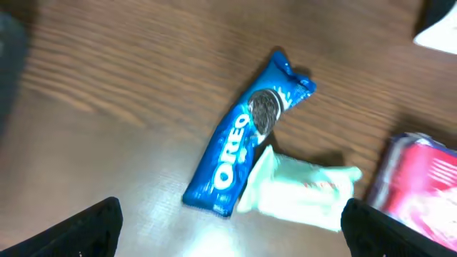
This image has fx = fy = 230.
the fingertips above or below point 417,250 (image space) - above
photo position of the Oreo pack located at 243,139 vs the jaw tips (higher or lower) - higher
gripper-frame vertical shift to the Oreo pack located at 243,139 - down 5 cm
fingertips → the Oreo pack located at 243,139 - 15 cm
